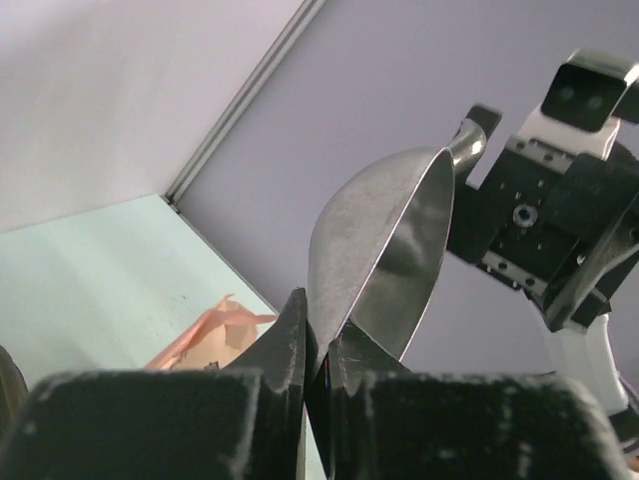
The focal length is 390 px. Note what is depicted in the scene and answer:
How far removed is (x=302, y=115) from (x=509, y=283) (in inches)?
25.92

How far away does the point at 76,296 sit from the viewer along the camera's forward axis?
0.587 metres

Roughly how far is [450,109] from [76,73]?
62.3 cm

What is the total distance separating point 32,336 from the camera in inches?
19.97

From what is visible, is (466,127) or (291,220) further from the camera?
(291,220)

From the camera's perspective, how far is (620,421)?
0.443 m

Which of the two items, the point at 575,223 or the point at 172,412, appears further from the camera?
the point at 575,223

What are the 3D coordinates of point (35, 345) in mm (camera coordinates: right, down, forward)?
(-375, 134, 504)

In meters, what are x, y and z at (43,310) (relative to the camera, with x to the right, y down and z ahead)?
(-0.391, 0.094, 0.540)

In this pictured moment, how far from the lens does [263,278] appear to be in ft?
3.164

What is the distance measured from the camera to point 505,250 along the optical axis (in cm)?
27.1

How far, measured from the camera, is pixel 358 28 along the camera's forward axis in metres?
0.759

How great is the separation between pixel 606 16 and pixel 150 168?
87.3cm

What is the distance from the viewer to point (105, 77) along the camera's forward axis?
19.59 inches

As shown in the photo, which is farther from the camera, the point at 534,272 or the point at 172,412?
the point at 534,272

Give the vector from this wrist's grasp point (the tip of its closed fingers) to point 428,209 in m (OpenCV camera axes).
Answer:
(0.054, -0.034, 0.044)

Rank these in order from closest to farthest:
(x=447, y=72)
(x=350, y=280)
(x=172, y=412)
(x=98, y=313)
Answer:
(x=172, y=412), (x=350, y=280), (x=98, y=313), (x=447, y=72)

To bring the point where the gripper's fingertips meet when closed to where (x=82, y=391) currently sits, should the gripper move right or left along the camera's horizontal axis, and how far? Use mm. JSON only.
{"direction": "left", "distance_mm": 19}

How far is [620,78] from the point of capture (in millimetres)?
233

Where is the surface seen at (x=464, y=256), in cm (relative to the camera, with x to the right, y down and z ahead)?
(10.0, 1.0, 27.5)

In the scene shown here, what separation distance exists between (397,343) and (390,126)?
691mm

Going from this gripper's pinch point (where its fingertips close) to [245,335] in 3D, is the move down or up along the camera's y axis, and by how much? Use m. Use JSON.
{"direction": "down", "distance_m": 0.089}

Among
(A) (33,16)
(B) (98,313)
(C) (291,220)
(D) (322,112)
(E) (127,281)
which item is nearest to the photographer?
(A) (33,16)

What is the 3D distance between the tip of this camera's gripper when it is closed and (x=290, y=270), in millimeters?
797

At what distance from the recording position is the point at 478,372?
87.9 cm

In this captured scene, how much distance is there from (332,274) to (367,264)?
1.1cm

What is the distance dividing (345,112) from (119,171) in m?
0.453
